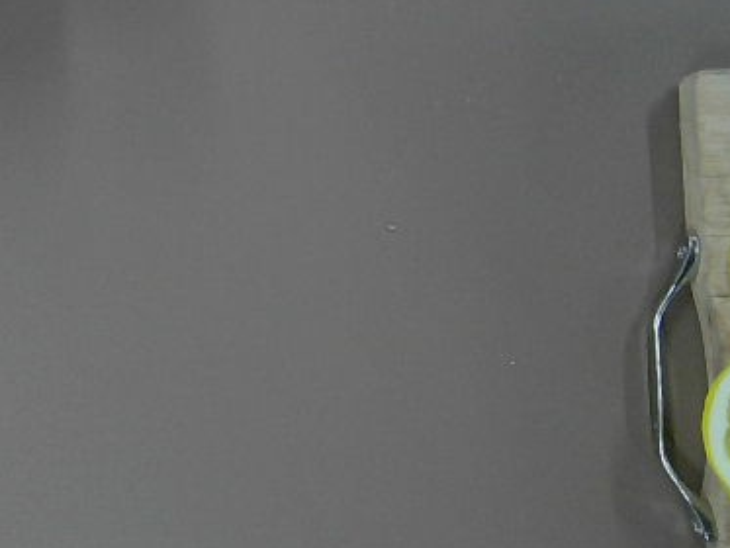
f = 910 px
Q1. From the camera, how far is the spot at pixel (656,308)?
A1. 36.1 cm

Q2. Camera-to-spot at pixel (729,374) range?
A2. 33.4 cm

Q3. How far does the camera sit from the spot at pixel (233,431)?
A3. 35.0 cm

